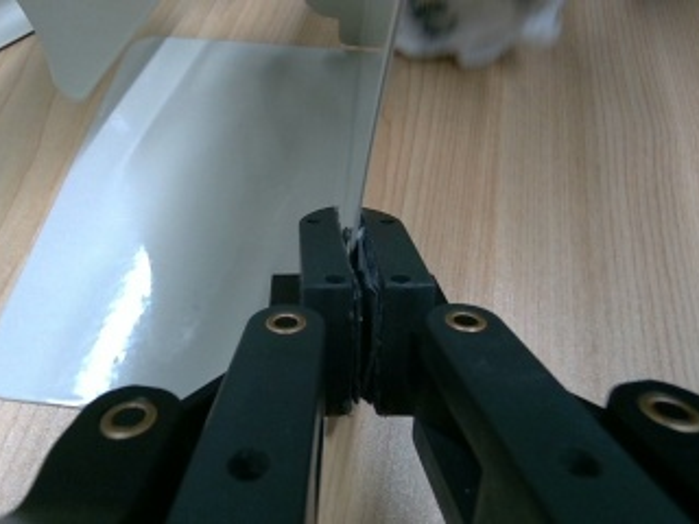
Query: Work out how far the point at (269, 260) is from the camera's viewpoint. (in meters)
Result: 0.12 meters
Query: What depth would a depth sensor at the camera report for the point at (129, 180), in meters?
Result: 0.14 meters
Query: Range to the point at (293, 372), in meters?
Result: 0.06 meters
